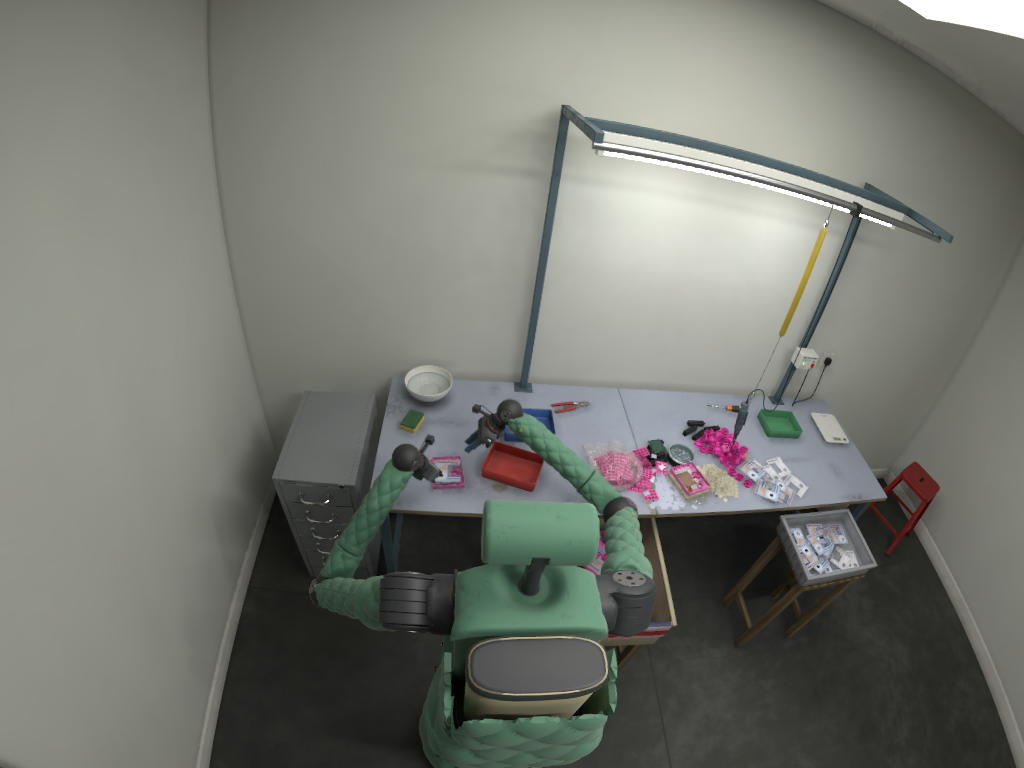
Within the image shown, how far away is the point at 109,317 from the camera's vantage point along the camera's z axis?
1.034 meters

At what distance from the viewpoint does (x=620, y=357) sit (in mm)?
2186

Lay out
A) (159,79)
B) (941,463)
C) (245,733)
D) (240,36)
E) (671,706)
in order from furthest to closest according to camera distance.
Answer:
(941,463) > (671,706) > (245,733) > (240,36) > (159,79)

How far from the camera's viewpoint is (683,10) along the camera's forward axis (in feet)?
4.151

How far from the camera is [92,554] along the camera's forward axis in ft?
3.070

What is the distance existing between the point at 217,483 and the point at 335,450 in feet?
1.869

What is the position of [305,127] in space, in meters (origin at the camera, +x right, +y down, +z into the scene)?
(-0.726, -0.901, 1.473)

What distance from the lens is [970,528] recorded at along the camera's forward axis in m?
2.109

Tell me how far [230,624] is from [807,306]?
301.3 cm

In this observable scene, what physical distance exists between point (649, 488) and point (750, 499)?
0.443 metres

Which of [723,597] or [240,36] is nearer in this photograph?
[240,36]

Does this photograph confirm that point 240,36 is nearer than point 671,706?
Yes

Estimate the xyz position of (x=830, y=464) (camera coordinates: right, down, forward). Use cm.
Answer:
(150.9, 38.2, 198.8)

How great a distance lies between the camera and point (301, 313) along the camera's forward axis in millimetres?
1951

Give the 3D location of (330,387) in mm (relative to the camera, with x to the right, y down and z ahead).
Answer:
(-850, 16, 2210)

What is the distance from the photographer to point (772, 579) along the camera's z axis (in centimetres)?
231.5

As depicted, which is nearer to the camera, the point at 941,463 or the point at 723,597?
the point at 723,597

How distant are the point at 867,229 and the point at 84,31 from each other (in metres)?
2.893

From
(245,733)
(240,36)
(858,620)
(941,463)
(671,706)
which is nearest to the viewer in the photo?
(240,36)

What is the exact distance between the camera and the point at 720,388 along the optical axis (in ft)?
7.671

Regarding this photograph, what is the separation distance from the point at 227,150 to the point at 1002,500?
4.355 metres

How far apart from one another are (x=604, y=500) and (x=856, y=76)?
1.927 m

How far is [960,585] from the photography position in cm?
208.9
